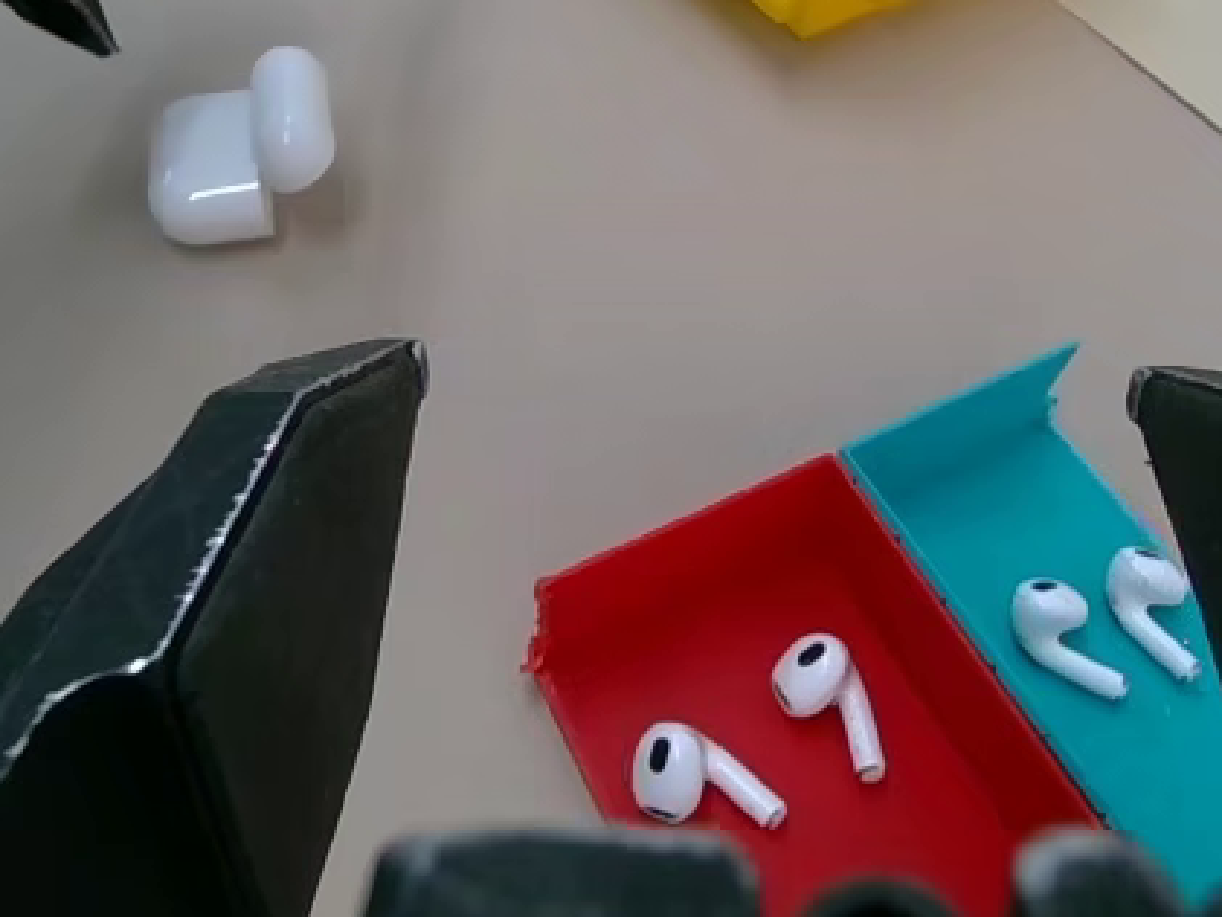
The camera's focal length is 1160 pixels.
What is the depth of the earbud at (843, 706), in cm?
23.2
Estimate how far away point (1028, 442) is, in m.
0.293
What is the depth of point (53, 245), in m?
0.316
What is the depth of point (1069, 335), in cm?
31.9
